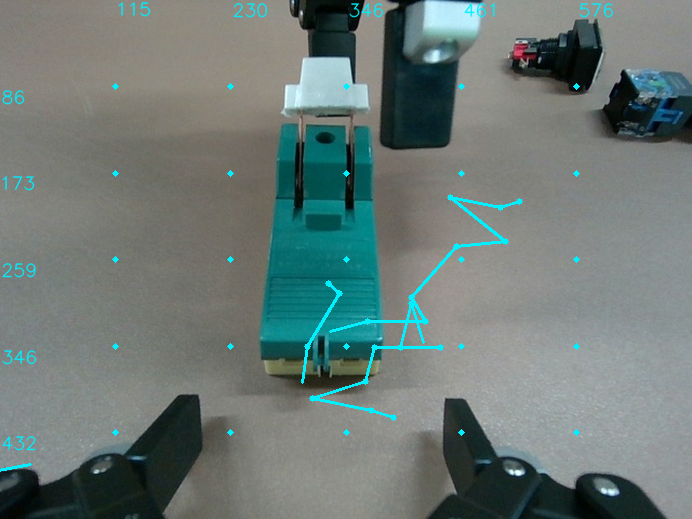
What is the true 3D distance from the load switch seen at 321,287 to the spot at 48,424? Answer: 11.0 cm.
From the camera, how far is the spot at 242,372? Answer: 16.5 cm.
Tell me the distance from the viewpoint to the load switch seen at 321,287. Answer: 15.7 cm.
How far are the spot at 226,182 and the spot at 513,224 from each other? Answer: 15.8 cm.
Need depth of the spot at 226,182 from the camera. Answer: 23.4 cm.
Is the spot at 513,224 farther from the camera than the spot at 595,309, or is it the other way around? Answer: The spot at 513,224.
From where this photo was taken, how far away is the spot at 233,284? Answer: 19.1 cm.
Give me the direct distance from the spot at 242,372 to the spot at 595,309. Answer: 15.9 cm.
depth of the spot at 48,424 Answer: 14.9 cm.
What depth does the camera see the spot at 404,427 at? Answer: 15.4 cm.
